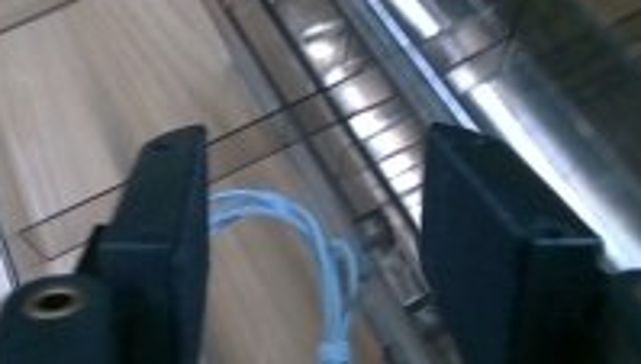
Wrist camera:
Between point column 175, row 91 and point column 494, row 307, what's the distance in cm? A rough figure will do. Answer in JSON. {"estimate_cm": 21}
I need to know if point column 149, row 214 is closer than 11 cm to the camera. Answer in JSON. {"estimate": true}
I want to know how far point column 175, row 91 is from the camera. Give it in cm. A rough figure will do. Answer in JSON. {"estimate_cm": 27}
